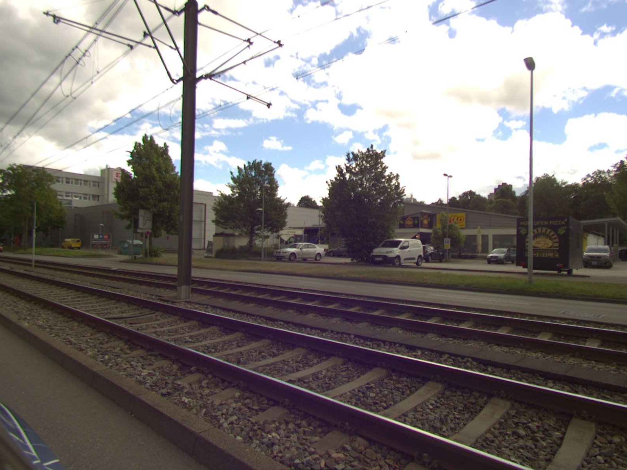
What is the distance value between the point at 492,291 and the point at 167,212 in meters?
31.6

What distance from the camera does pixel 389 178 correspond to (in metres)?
28.1

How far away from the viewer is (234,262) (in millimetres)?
32688

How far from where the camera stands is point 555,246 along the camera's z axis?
17773mm

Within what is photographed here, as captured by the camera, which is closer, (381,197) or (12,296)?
(12,296)

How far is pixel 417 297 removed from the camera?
11.6 meters

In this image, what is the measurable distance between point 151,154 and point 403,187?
2432 cm

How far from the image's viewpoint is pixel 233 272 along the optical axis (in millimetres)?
25637

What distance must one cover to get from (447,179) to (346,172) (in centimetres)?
1644

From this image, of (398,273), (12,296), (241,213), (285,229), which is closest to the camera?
(12,296)

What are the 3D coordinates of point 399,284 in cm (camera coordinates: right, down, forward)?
(379, 210, 1698)

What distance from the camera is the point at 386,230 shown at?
26.7m

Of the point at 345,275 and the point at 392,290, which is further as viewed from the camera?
the point at 345,275

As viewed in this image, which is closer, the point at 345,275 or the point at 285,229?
the point at 345,275

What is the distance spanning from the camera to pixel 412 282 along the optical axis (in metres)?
16.7

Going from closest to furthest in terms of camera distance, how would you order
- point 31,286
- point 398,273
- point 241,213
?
point 31,286 < point 398,273 < point 241,213

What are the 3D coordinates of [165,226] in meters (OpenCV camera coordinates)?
(-14.29, -0.76, 38.61)

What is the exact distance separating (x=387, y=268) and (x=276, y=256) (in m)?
10.5

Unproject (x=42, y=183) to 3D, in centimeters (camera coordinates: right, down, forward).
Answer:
(-4787, -889, 7116)

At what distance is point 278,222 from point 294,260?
18.2 ft

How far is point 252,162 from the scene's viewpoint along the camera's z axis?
36.7m

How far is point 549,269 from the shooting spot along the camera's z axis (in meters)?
18.2

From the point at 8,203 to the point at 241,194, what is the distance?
56.3 m
